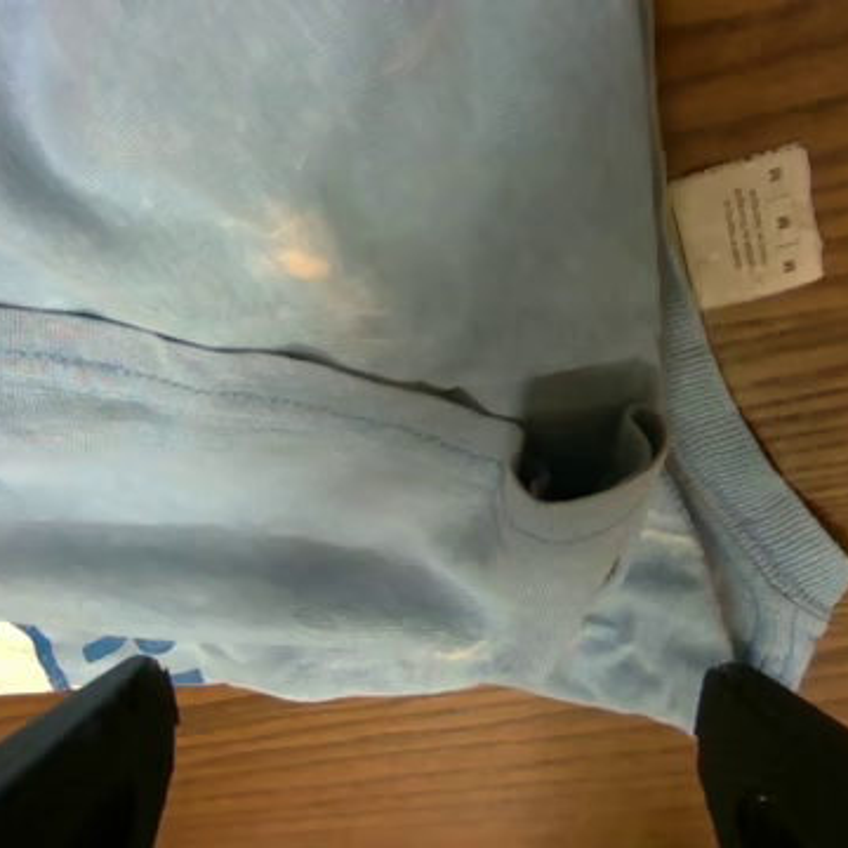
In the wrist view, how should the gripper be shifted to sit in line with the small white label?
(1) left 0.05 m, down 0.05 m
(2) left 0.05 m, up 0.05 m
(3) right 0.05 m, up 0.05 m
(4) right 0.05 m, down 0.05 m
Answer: 3
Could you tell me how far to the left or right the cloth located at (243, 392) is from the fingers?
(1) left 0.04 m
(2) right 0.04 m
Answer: 1
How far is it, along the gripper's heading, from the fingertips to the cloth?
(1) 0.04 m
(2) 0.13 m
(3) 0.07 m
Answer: 3
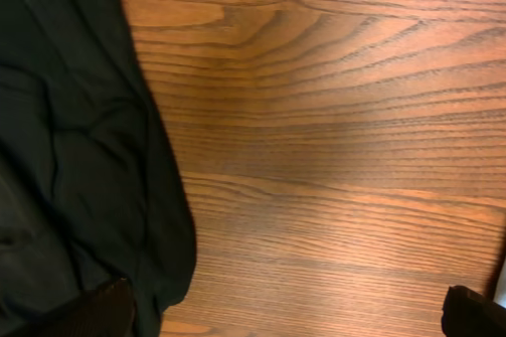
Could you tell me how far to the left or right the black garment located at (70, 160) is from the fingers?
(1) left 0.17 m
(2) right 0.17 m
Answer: 1
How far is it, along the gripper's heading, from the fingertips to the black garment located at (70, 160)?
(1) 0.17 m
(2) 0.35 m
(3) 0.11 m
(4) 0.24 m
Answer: 1
